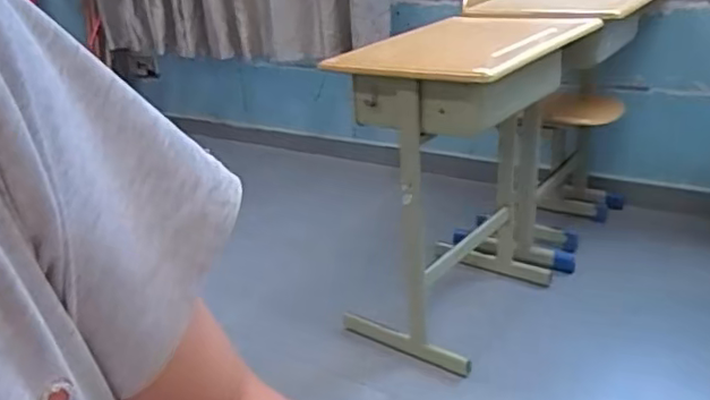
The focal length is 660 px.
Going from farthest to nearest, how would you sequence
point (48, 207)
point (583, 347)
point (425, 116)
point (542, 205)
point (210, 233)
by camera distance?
point (542, 205), point (583, 347), point (425, 116), point (210, 233), point (48, 207)

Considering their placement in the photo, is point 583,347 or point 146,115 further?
point 583,347

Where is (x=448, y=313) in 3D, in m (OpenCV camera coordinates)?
(0.265, 0.321, 1.889)

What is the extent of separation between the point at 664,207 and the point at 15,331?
231.5 centimetres

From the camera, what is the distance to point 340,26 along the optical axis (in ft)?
8.104

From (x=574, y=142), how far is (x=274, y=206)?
108.3cm

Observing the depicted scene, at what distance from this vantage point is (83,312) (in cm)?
24.5

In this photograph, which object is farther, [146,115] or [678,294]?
[678,294]

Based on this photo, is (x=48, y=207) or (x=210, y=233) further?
(x=210, y=233)

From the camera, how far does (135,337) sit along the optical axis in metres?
0.262

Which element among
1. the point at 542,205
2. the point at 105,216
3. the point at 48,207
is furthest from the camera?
the point at 542,205

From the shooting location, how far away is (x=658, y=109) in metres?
2.163

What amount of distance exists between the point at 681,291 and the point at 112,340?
1886 mm

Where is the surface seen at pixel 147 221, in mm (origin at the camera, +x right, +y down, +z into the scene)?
(-84, 9, 264)

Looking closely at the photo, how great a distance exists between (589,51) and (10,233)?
1.885 m

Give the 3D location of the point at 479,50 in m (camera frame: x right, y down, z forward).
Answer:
(0.320, -0.386, 1.725)

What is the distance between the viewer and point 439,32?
5.856 feet

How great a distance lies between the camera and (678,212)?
2.197m

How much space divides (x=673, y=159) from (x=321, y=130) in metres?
1.391

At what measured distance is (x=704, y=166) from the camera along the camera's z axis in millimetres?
2151

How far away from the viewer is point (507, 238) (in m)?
2.078

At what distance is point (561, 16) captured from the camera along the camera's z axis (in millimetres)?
1663

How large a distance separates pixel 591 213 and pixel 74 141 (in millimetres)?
2285
